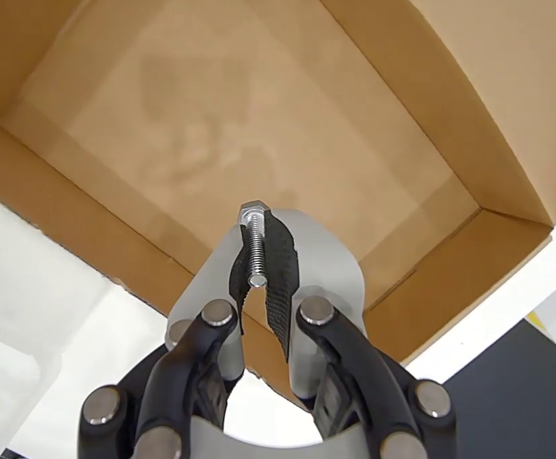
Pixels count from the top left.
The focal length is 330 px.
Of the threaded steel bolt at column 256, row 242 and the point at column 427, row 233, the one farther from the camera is the point at column 427, row 233.
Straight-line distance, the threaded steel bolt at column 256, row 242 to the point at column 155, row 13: 17.1 cm.
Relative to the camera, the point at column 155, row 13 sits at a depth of 19.9 cm.
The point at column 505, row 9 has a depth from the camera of 18.8 cm.
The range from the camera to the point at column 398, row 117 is 23.2 cm.
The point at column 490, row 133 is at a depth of 18.3 cm.
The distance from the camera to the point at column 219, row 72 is 21.3 cm.
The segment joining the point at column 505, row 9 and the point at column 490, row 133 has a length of 8.2 cm.
